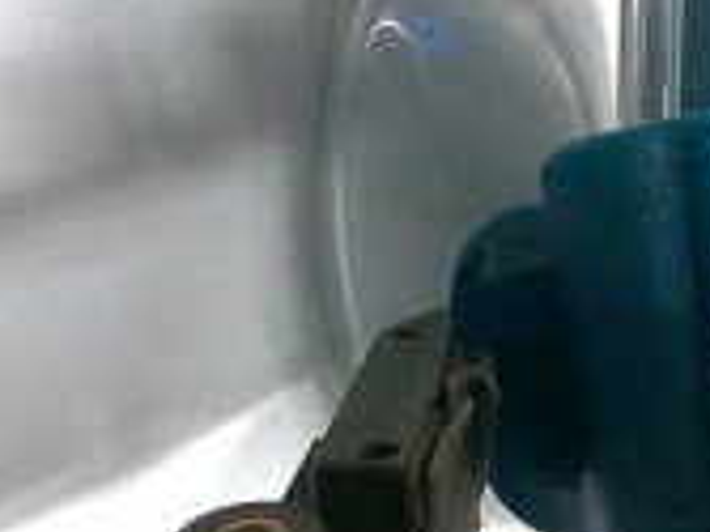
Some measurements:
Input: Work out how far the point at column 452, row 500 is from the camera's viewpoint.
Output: 82 mm
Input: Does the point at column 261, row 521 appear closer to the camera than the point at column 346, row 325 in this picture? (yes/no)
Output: yes
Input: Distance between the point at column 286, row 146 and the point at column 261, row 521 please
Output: 73 mm
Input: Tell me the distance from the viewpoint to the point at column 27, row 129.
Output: 106 mm
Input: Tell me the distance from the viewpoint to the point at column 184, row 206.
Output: 121 mm
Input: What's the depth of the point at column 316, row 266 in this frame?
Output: 139 mm
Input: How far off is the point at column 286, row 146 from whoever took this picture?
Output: 137 mm
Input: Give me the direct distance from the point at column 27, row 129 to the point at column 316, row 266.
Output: 46 mm
